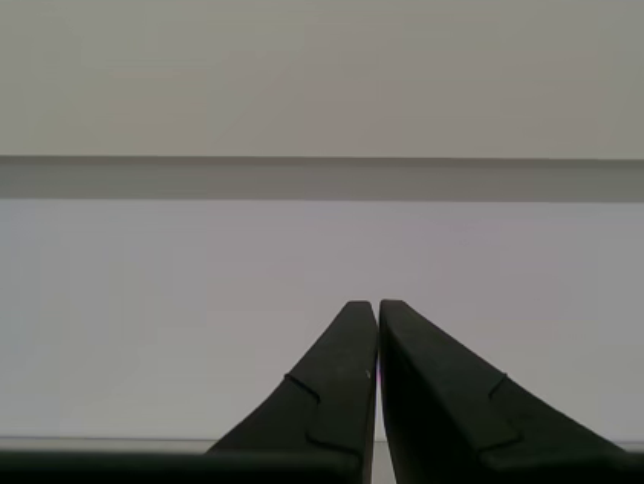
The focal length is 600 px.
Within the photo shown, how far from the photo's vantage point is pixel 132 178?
52.1 centimetres

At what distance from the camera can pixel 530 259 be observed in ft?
1.82

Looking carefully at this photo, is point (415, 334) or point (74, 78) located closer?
point (415, 334)

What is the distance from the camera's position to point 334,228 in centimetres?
54.1

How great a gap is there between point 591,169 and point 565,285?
0.11m

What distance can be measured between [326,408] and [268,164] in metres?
0.47

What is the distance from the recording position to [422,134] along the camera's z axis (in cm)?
48.7

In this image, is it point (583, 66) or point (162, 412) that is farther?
point (162, 412)

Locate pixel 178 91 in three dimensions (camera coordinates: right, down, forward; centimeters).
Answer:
(-11.3, -11.9, 46.8)

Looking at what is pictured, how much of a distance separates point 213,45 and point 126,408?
0.35 m

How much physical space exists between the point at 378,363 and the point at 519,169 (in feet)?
1.57

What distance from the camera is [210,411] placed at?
597 mm

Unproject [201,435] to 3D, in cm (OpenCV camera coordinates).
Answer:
(-12.2, 19.4, 60.5)

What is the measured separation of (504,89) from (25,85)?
0.38m

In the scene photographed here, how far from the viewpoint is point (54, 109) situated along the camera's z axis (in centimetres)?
46.9

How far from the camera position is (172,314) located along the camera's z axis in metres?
0.56

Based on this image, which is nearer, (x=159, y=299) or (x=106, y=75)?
(x=106, y=75)

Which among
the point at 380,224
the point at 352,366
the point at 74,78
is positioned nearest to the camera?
the point at 352,366

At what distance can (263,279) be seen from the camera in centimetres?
55.2

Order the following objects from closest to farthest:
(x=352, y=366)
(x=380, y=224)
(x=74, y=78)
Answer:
(x=352, y=366) → (x=74, y=78) → (x=380, y=224)

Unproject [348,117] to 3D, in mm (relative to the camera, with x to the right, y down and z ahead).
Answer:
(21, -100, 480)

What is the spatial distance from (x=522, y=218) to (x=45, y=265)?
1.426 ft

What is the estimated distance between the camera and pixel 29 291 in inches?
21.49
